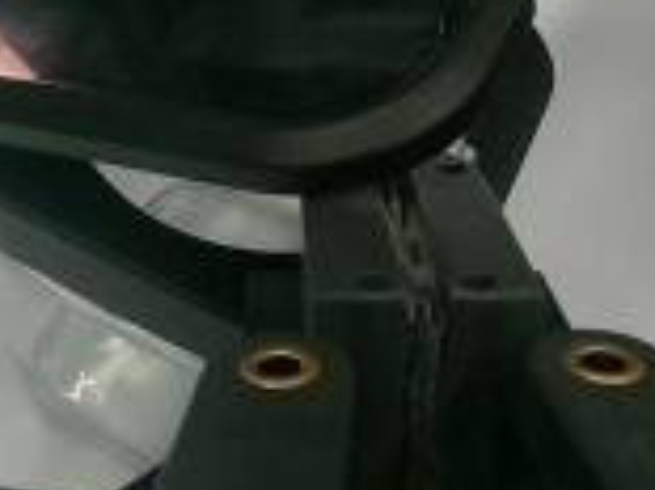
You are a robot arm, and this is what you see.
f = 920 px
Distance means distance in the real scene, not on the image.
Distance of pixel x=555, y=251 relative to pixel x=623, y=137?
4.8 cm.
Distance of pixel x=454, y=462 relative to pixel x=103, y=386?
10.8 cm.
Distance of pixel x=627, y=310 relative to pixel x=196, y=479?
18.1 cm.
